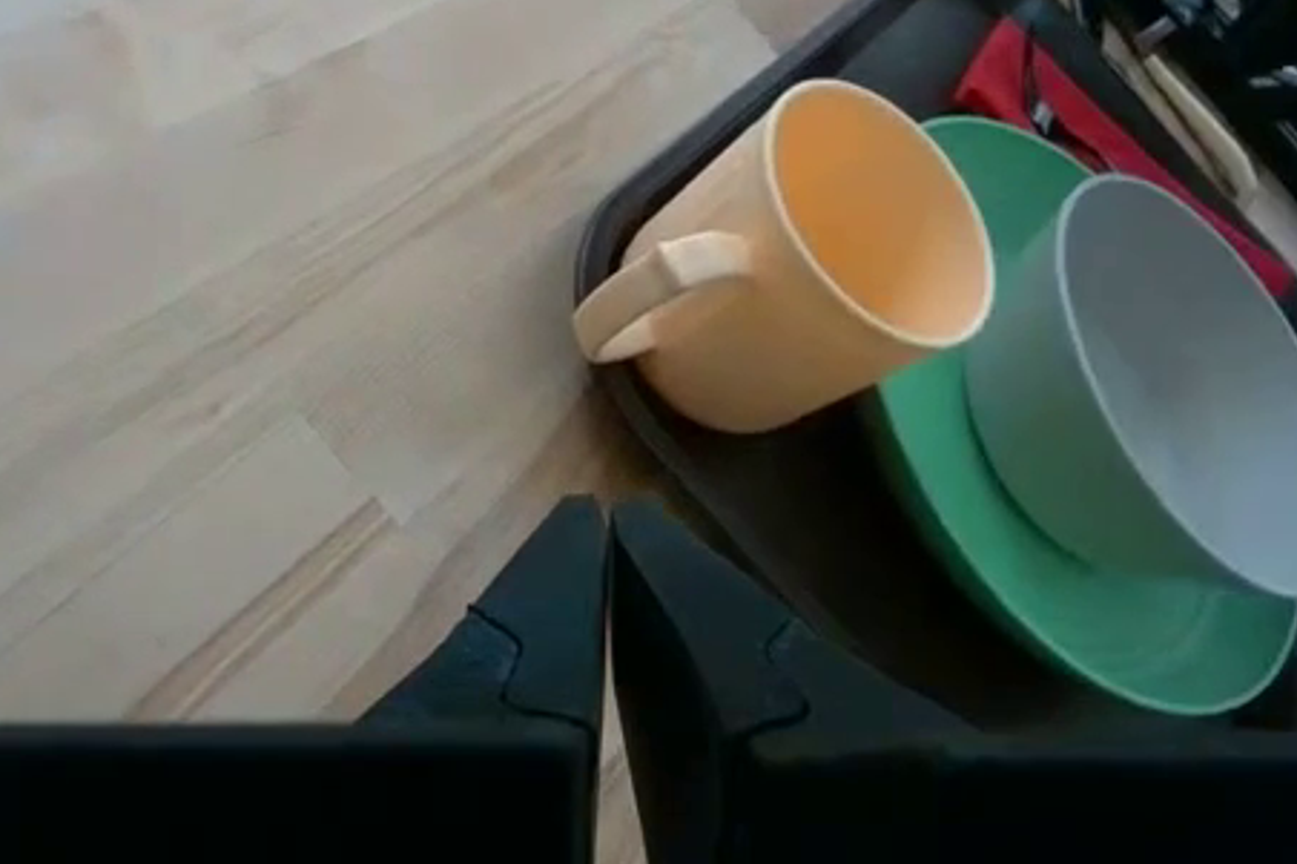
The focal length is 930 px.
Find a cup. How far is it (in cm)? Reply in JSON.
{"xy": [802, 276], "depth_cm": 24.7}
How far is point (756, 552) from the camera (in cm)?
30.1
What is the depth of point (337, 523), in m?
0.25
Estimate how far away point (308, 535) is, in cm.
24.6
